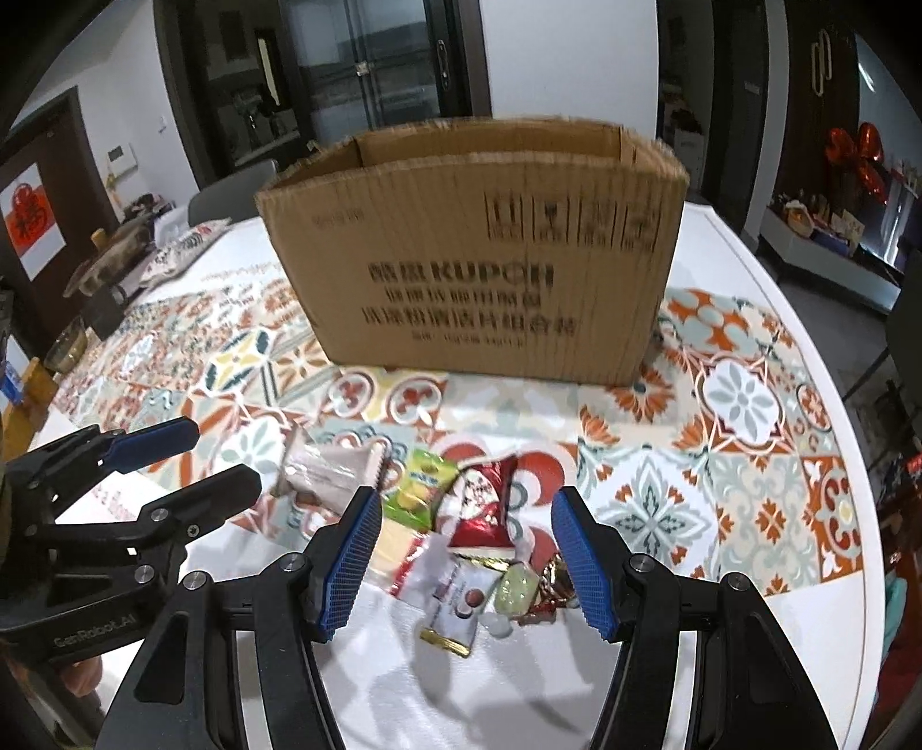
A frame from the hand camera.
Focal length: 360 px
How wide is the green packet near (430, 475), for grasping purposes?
2.5 centimeters
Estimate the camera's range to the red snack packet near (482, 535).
16.5 centimeters
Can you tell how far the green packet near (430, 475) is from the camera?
19.6 centimeters
